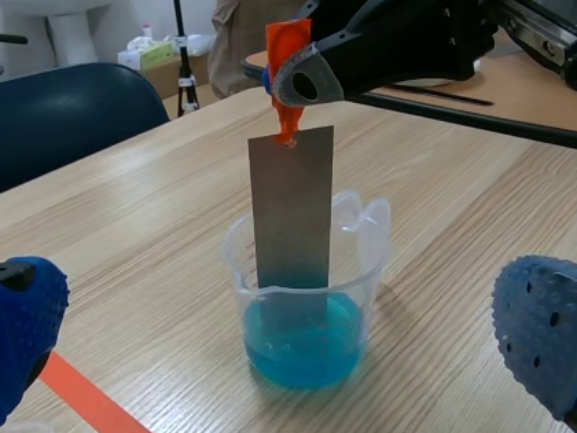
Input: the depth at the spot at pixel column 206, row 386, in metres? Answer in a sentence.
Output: In camera coordinates, the spot at pixel column 206, row 386 has a depth of 0.325 m.
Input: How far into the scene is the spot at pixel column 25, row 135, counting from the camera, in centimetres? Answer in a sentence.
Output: The range from the camera to the spot at pixel column 25, row 135 is 63.7 cm.
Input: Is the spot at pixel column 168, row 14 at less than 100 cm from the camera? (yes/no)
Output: No.
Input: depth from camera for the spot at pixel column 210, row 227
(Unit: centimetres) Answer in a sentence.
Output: The range from the camera to the spot at pixel column 210, row 227 is 48.6 cm.
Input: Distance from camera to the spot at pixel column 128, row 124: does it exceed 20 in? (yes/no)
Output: Yes.
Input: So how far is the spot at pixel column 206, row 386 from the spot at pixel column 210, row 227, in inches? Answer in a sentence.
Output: The spot at pixel column 206, row 386 and the spot at pixel column 210, row 227 sit about 7.4 in from each other.
